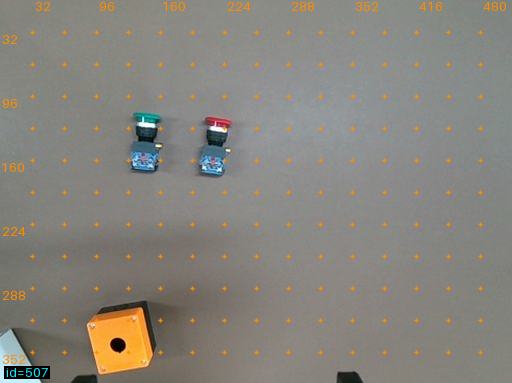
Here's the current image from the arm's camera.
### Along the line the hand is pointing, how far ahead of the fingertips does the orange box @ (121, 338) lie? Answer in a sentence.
Counting only the direction the gripper points, the orange box @ (121, 338) is ahead of the jaw tips by 15.4 in.

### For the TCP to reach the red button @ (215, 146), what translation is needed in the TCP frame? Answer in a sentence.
In the end effector's own frame, reaching the red button @ (215, 146) takes a move of 1.0 in left, 5.2 in up and 16.4 in forward.

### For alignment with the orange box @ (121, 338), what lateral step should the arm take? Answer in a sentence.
The side-to-side move that centers the gripper on the orange box @ (121, 338) is 6.2 in left.

